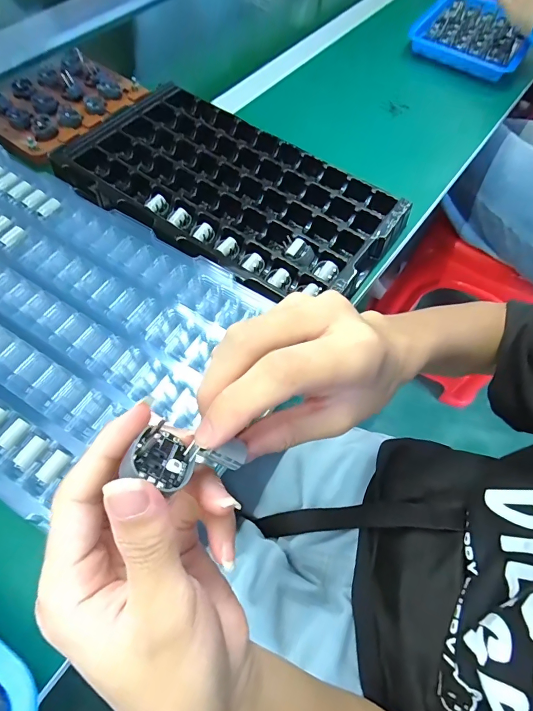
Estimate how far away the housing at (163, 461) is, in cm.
15.2
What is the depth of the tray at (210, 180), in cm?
42.9
